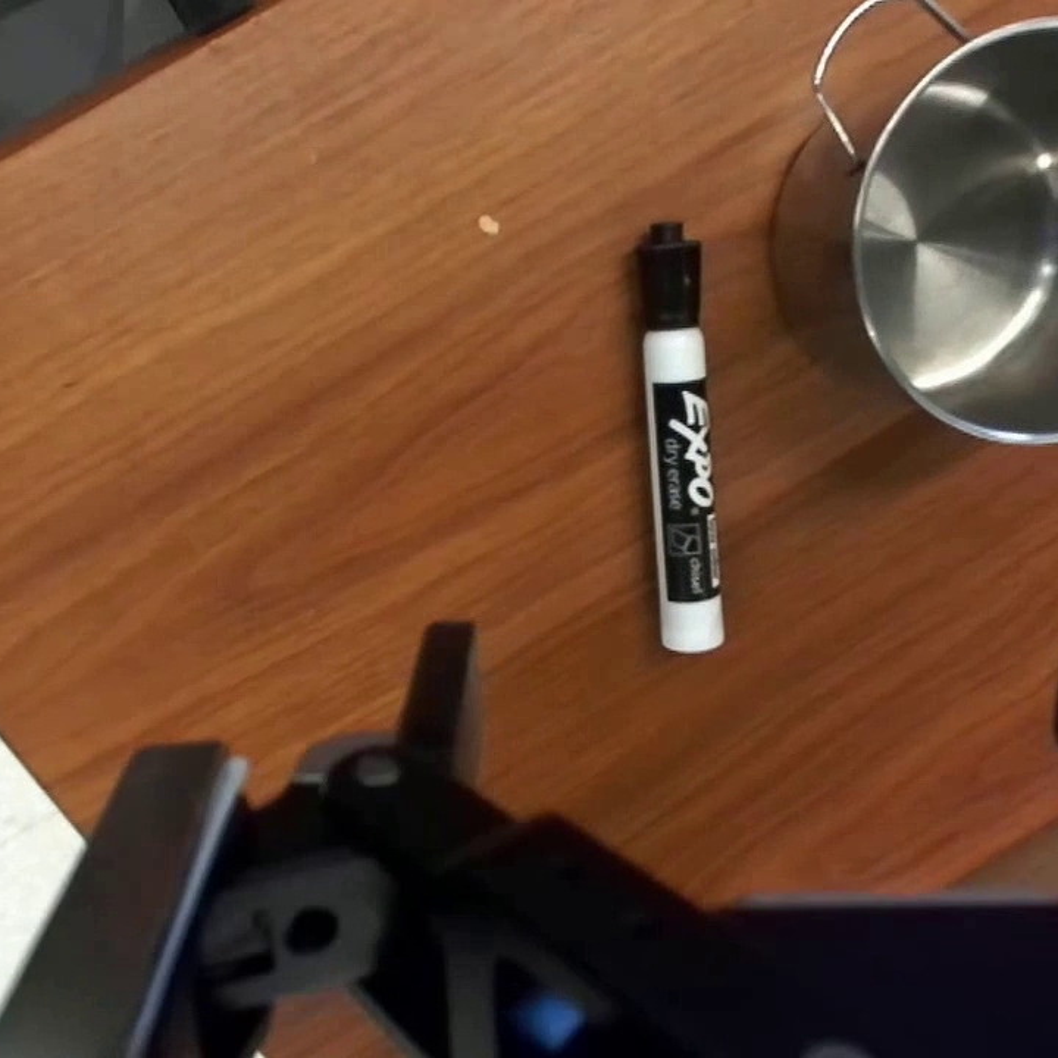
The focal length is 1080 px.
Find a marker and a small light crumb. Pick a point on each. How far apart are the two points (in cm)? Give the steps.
Marker: pixel (684, 456), depth ≈ 29.6 cm
Small light crumb: pixel (488, 225), depth ≈ 28.9 cm
Offset across the image ≈ 8.1 cm
Depth offset = 29.6 - 28.9 = 0.7 cm
Straight-line distance = sqrt(offset across the image^2 + depth offset^2) = sqrt(8.1^2 + 0.7^2) = 8.1 cm
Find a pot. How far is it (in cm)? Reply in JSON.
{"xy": [1013, 296], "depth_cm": 31.0}
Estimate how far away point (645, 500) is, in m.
0.315
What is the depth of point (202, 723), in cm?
30.9
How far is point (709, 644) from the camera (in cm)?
31.0
